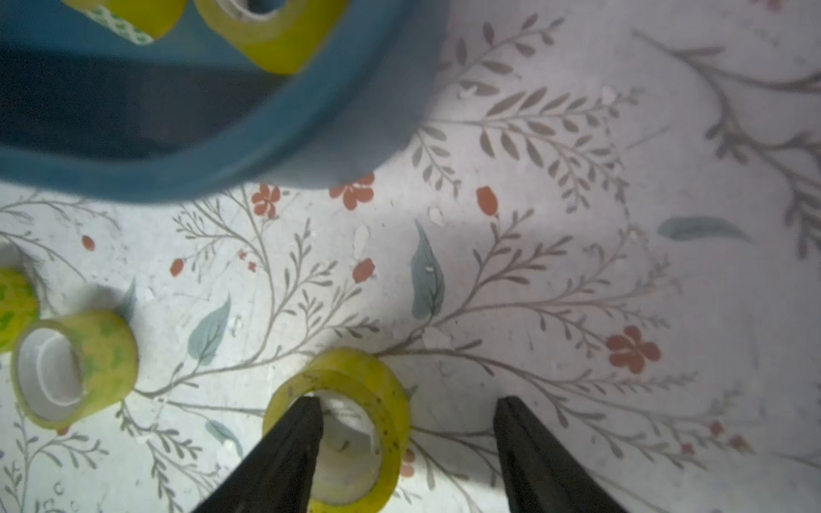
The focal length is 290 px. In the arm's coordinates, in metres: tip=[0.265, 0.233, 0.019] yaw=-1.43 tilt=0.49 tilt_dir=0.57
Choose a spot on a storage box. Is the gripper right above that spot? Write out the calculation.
Storage box: pixel (266, 145)
Spot straight below the gripper: (408, 414)
Offset right in the picture ~ -0.007 m
Offset up in the picture ~ 0.065 m
Picture right, in the arm's axes = (cos(yaw), sin(yaw)) = (cos(-1.43), sin(-1.43)) = (0.140, -0.990)
Picture up, in the arm's axes = (-sin(yaw), cos(yaw)) = (0.990, 0.140)
Move = offset right * picture right + offset up * picture up = -0.007 * (0.140, -0.990) + 0.065 * (0.990, 0.140) = (0.063, 0.016) m
Goal = tip + move = (0.265, 0.233) + (0.063, 0.016) = (0.328, 0.249) m
Length of the move = sqrt(0.063**2 + 0.016**2) = 0.065 m
Lined up (within 0.02 m)? 0.065 >= 0.02, so no
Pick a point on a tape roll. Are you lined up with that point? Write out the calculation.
Tape roll: pixel (355, 369)
Spot straight below the gripper: (408, 414)
Offset right in the picture ~ -0.018 m
Offset up in the picture ~ 0.014 m
Picture right, in the arm's axes = (cos(yaw), sin(yaw)) = (cos(-1.43), sin(-1.43)) = (0.140, -0.990)
Picture up, in the arm's axes = (-sin(yaw), cos(yaw)) = (0.990, 0.140)
Move = offset right * picture right + offset up * picture up = -0.018 * (0.140, -0.990) + 0.014 * (0.990, 0.140) = (0.011, 0.020) m
Goal = tip + move = (0.265, 0.233) + (0.011, 0.020) = (0.276, 0.253) m
Length of the move = sqrt(0.011**2 + 0.020**2) = 0.023 m
Lined up (within 0.02 m)? 0.023 >= 0.02, so no
